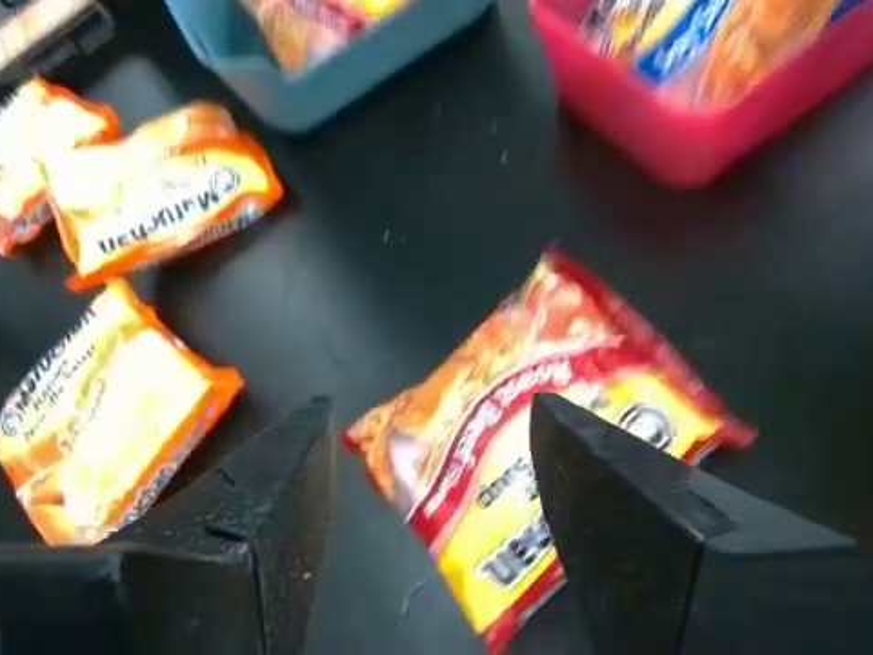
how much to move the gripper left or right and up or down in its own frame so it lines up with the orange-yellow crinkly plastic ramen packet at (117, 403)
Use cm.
15.6 cm left and 9.1 cm down
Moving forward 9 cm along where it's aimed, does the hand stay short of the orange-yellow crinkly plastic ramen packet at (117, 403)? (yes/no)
yes
